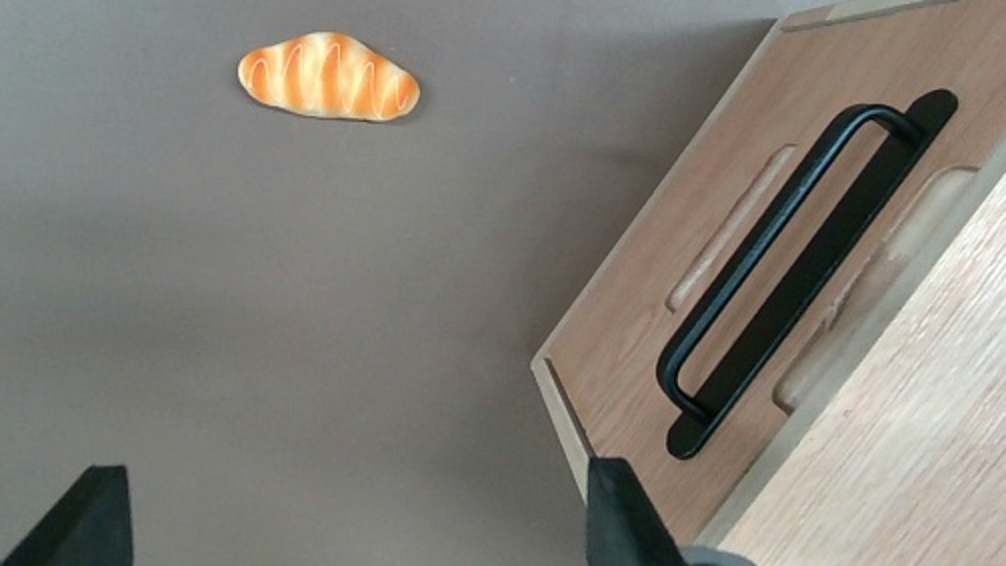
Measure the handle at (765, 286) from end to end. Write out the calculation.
Actual size ~ 16.6 cm
Endpoints: (676, 405), (897, 111)
Apparent size = sqrt((897 - 676)**2 + (405 - 111)**2) = 368 px
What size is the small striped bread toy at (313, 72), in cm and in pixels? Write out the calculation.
Actual size ~ 13.0 cm
Endpoints: (238, 67), (414, 81)
Apparent size = sqrt((414 - 238)**2 + (81 - 67)**2) = 177 px
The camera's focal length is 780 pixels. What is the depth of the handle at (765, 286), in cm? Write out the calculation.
Depth = focal length * actual size / apparent size = 780 * 16.6 / 368 = 35.2 cm
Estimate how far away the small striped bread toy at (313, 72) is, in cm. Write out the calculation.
Depth = focal length * actual size / apparent size = 780 * 13.0 / 177 = 57.3 cm
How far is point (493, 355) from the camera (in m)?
0.625
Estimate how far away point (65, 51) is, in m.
0.597
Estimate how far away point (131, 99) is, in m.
0.601
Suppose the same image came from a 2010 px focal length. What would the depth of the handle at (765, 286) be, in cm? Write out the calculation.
Depth = focal length * actual size / apparent size = 2010 * 16.6 / 368 = 90.7 cm
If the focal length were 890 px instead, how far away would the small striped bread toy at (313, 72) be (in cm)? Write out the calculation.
Depth = focal length * actual size / apparent size = 890 * 13.0 / 177 = 65.4 cm
